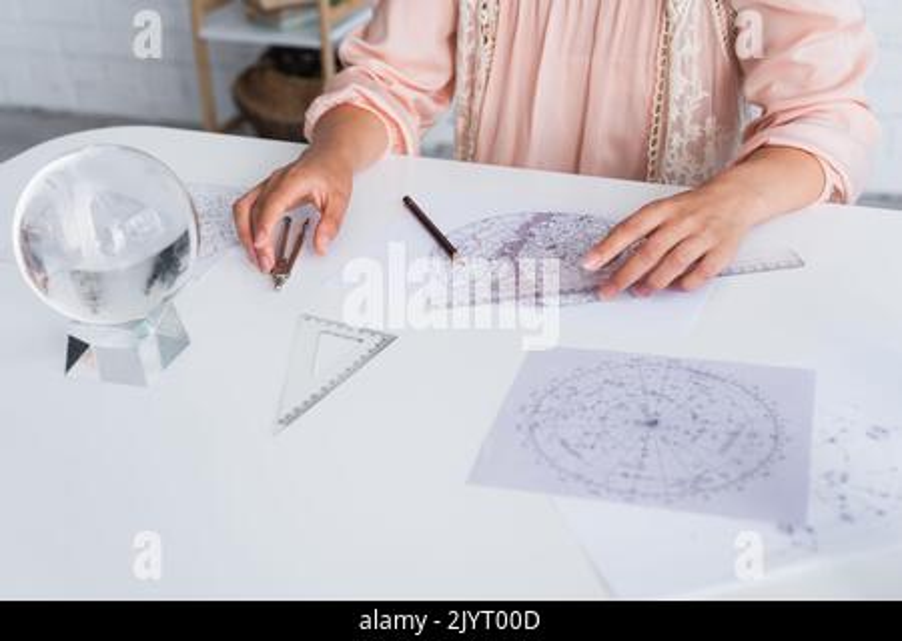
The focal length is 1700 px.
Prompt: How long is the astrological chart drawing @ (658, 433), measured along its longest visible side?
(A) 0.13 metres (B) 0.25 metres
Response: B

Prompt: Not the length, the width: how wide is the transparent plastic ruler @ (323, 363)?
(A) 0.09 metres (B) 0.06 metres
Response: B

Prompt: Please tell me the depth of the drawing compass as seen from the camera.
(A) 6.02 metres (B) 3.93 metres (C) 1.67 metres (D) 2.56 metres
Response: C

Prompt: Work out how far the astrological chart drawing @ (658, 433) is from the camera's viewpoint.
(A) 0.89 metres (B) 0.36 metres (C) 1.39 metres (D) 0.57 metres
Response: C

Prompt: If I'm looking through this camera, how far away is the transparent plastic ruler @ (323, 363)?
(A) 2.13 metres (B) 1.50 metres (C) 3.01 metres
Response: B

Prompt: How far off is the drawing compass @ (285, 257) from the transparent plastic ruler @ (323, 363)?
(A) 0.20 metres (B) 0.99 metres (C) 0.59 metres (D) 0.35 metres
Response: A

